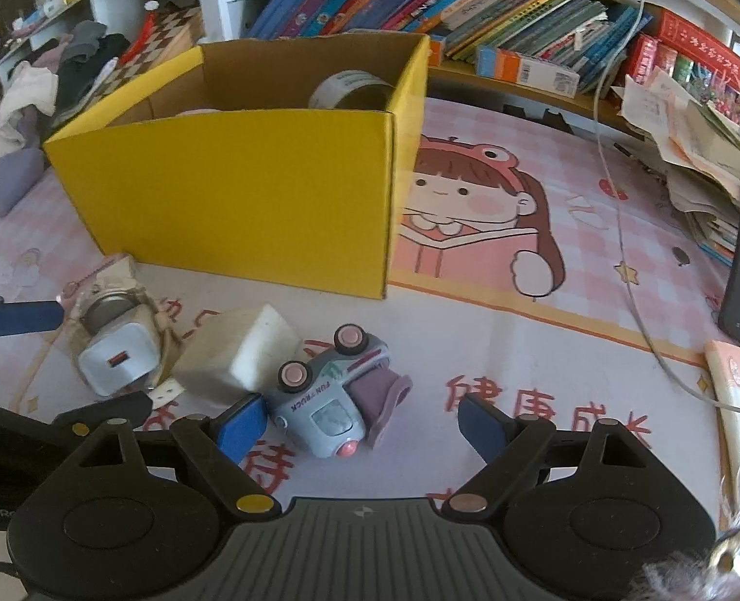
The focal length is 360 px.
The pink checked tablecloth at (611, 242) lies at roughly 26.2 cm from the camera.
Comparing the yellow box at (238, 198) with the spot at (583, 222), the nearer to the camera is the yellow box at (238, 198).
Relative to the camera, the spot at (565, 172) sits at a depth of 32.9 cm.
The range from the camera to the spot at (558, 42) is 37.3 cm.
